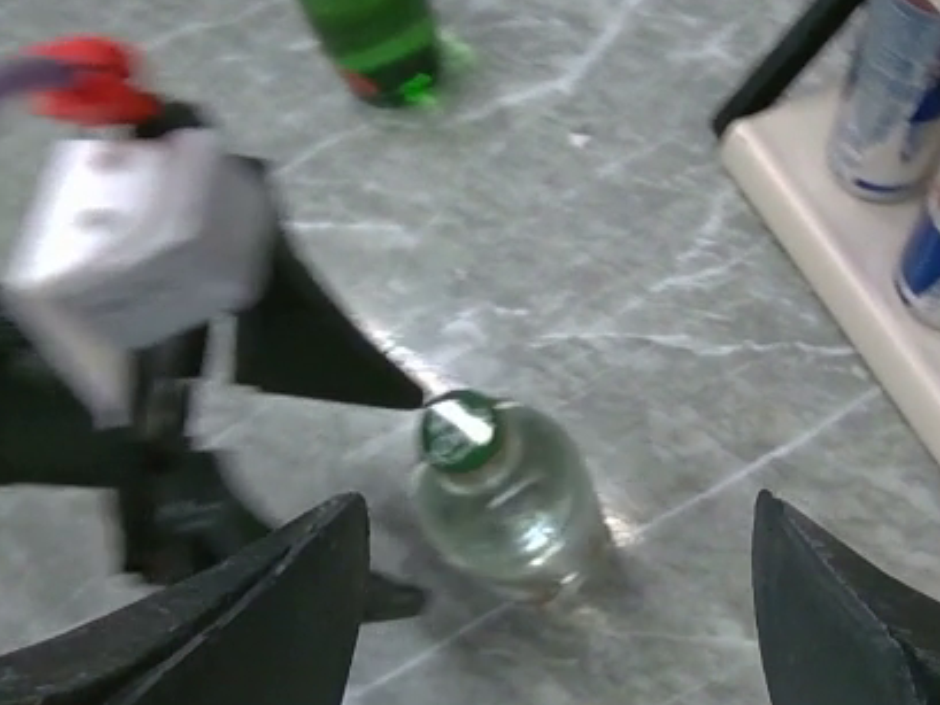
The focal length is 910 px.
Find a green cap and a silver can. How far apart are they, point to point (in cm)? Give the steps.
Green cap: pixel (460, 432), depth ≈ 27.2 cm
Silver can: pixel (908, 76), depth ≈ 36.7 cm
Offset across the image ≈ 22.1 cm
Depth offset = 36.7 − 27.2 = 9.5 cm
Distance = √(offset across the image² + depth offset²) = √(22.1² + 9.5²) = 24.1 cm
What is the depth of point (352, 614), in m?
0.140
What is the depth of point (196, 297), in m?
0.212
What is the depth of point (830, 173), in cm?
45.4
